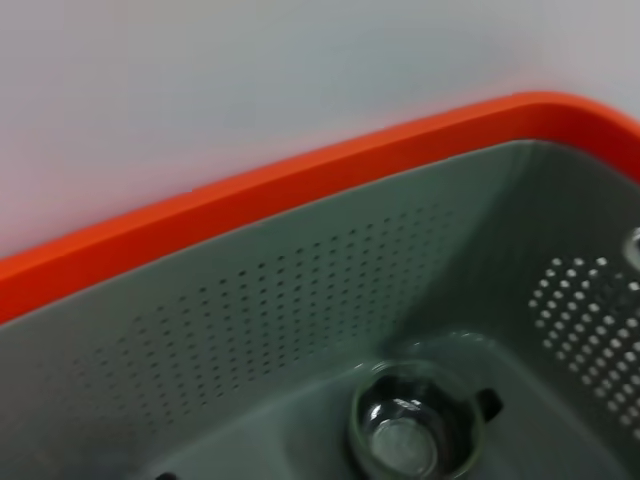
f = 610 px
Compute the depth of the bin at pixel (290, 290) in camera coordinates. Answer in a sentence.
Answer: I'd estimate 308 mm.
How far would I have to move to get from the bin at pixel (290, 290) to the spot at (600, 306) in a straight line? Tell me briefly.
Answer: Close to 170 mm.
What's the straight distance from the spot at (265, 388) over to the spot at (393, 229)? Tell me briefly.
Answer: Somewhere around 132 mm.
